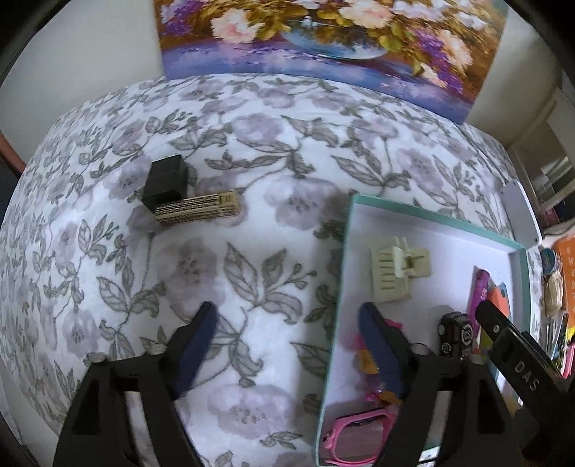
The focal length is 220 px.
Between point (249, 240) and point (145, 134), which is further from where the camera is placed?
point (145, 134)

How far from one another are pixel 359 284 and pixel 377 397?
3.81 inches

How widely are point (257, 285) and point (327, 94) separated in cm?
28.0

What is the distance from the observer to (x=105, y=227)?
18.6 cm

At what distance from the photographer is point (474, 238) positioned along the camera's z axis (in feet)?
0.612

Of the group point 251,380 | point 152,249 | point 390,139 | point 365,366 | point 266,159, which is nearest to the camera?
point 365,366

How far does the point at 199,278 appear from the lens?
175mm

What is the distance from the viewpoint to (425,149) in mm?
236

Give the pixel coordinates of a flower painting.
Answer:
[323,36]

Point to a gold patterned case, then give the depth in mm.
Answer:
(195,209), 176 mm

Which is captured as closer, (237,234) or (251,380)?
(251,380)

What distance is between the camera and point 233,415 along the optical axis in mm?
138

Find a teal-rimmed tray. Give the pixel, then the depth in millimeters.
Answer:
(431, 220), 180 millimeters

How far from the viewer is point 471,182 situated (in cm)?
22.6

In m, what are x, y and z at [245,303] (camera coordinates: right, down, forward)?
(-0.033, 0.045, 0.170)

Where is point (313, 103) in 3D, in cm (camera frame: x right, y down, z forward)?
(3.7, -19.3, 25.1)

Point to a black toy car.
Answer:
(455,337)

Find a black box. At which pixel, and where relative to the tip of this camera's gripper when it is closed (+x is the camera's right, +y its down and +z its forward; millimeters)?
[165,179], offset (-111, -97, 45)

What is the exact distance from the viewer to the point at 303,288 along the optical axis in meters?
0.176

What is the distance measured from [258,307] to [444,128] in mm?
395

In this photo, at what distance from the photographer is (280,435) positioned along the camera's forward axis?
0.438 ft

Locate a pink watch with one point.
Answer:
[356,434]

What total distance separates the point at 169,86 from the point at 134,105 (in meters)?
0.071
